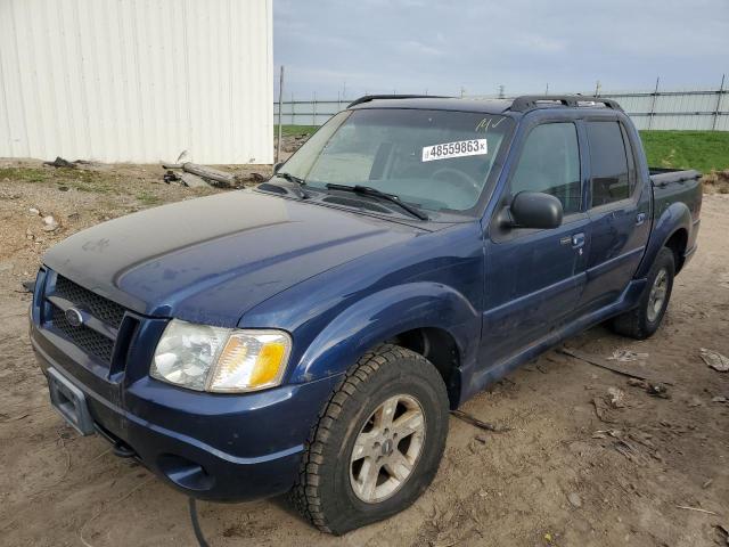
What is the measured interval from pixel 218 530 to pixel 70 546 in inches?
23.2

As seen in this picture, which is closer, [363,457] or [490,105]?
[363,457]

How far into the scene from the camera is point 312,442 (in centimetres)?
222

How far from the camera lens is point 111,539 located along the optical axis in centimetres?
246

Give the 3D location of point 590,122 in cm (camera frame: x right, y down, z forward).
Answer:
(146, -98, 381)

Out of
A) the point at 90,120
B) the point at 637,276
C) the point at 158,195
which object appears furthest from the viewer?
the point at 90,120

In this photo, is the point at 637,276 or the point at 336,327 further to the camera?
the point at 637,276

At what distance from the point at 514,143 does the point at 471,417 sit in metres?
1.63

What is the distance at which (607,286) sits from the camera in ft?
13.1

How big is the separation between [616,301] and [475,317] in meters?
1.94

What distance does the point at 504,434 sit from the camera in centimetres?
339

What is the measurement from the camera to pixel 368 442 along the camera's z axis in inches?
95.6

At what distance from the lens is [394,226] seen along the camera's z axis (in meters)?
2.76

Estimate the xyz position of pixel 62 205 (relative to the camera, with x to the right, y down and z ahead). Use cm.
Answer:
(-403, -90, 785)

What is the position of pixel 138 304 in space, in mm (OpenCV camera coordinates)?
(-831, 115, 2164)

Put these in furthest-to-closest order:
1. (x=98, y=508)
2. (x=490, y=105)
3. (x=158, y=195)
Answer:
(x=158, y=195)
(x=490, y=105)
(x=98, y=508)

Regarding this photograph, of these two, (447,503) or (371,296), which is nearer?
(371,296)

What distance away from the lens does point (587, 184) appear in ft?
11.9

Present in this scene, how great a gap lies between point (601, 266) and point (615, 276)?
1.06 feet

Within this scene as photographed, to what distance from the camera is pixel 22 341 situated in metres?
4.38

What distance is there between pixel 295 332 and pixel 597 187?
8.20 feet

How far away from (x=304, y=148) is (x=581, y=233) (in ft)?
6.05

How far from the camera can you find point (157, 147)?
1195 centimetres
